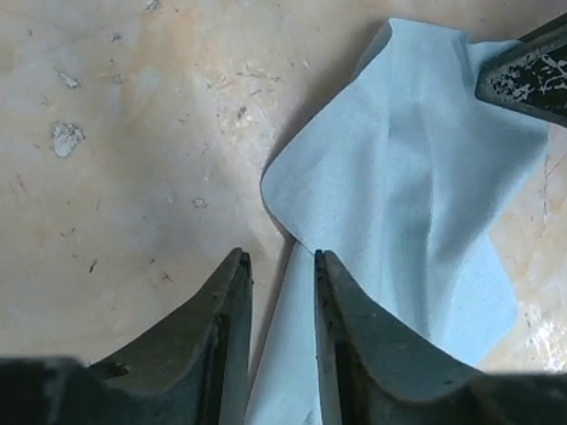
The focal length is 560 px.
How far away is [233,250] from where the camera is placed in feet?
0.488

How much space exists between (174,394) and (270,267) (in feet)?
0.366

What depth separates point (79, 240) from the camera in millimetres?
146

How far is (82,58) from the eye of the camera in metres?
0.141

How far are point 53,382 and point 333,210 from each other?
0.454ft

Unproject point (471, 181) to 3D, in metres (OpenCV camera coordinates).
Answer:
(0.063, -0.010, 0.188)

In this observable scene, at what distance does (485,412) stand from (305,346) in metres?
0.145

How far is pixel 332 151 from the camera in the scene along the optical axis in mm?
167

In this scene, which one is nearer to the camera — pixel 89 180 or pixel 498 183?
pixel 89 180

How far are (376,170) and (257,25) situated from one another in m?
0.056

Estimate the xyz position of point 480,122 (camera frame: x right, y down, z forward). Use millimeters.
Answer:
(67, -31, 191)

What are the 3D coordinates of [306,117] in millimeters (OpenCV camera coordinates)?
(7, -29, 168)

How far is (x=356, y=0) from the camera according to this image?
171mm

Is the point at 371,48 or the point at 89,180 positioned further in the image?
the point at 371,48

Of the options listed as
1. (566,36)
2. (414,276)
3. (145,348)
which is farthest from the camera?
(414,276)

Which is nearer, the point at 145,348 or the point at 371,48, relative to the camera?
the point at 145,348

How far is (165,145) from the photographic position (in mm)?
152

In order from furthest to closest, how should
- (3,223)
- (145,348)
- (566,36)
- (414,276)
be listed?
1. (414,276)
2. (566,36)
3. (3,223)
4. (145,348)

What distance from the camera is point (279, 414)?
174 millimetres

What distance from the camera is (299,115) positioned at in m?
0.167

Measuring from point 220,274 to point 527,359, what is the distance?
0.147 metres

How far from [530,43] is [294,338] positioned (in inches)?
4.54

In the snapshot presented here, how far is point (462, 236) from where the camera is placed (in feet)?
0.606
